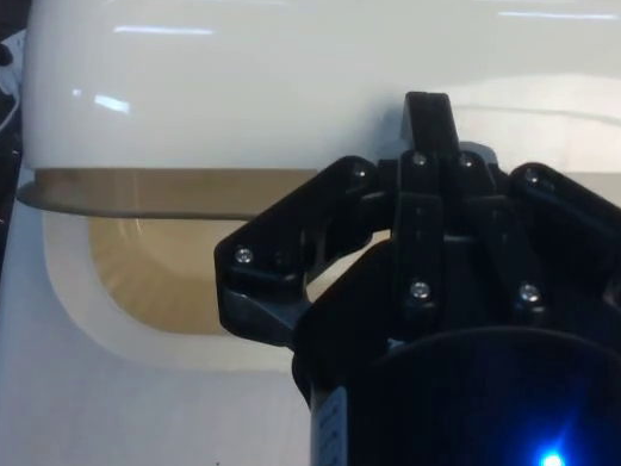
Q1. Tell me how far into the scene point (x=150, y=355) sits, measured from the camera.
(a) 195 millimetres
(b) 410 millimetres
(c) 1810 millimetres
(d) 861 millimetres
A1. b

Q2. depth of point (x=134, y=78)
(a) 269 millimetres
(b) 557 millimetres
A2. a

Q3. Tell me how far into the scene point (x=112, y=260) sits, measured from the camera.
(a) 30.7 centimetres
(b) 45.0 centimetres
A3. b

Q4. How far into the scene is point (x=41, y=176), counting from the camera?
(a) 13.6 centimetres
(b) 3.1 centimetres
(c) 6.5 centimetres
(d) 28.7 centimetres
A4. d

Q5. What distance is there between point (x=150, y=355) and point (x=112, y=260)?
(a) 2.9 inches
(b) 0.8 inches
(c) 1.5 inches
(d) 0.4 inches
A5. a

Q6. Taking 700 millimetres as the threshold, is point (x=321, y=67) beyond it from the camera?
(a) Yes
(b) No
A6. b

